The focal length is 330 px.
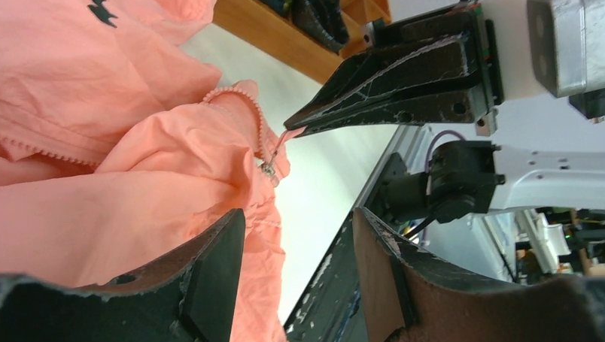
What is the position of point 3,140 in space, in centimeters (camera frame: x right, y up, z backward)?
(-14.4, 1.4, -15.6)

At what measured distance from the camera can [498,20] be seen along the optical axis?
0.573 ft

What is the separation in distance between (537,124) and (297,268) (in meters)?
0.57

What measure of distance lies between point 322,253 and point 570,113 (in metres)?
0.55

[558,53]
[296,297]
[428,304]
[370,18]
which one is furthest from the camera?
[370,18]

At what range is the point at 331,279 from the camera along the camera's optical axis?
0.35 metres

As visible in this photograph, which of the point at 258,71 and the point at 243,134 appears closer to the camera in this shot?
the point at 243,134

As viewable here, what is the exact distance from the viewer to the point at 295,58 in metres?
0.39

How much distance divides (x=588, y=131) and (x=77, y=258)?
0.76 meters

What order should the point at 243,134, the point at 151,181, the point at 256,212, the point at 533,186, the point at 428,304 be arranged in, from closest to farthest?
the point at 428,304 → the point at 151,181 → the point at 243,134 → the point at 256,212 → the point at 533,186

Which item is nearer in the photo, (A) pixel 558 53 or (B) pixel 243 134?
(A) pixel 558 53

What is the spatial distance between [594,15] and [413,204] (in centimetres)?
32.2

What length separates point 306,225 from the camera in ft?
1.14

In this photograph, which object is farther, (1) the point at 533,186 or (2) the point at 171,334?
(1) the point at 533,186

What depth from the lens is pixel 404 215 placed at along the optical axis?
44.5cm

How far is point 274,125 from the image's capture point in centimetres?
35.5

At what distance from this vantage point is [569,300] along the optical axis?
3.3 centimetres

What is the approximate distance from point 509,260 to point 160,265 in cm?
104.5

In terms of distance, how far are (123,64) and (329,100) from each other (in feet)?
0.43

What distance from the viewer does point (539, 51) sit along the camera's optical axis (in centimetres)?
15.3

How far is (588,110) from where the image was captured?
14.1 cm

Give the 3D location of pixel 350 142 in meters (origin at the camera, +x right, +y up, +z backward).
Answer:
(0.067, 0.040, -0.460)

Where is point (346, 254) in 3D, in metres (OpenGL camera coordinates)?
(0.052, -0.099, -0.383)
